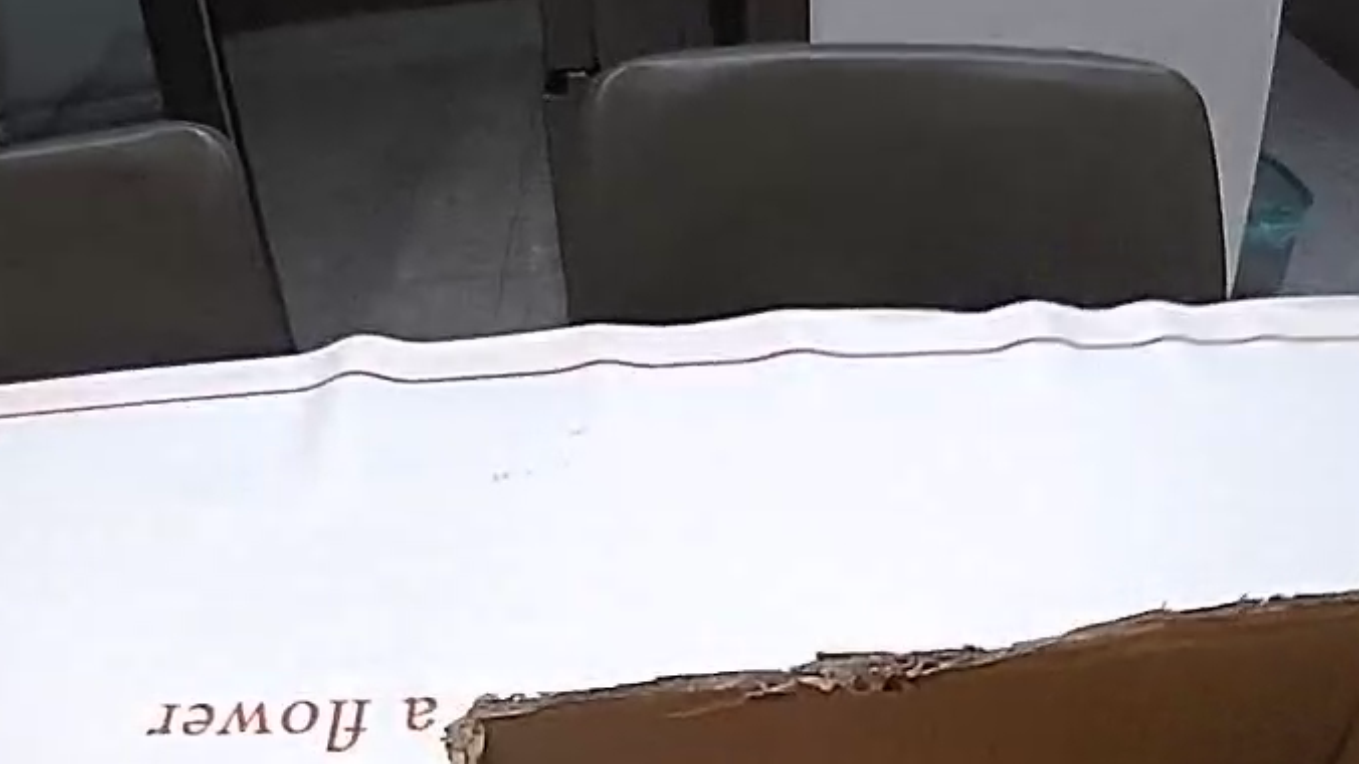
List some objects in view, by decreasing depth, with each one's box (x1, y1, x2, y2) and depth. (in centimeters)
1. teal trash can: [1232, 155, 1315, 296]; 168.1 cm
2. dark grey chair: [561, 44, 1226, 322]; 65.9 cm

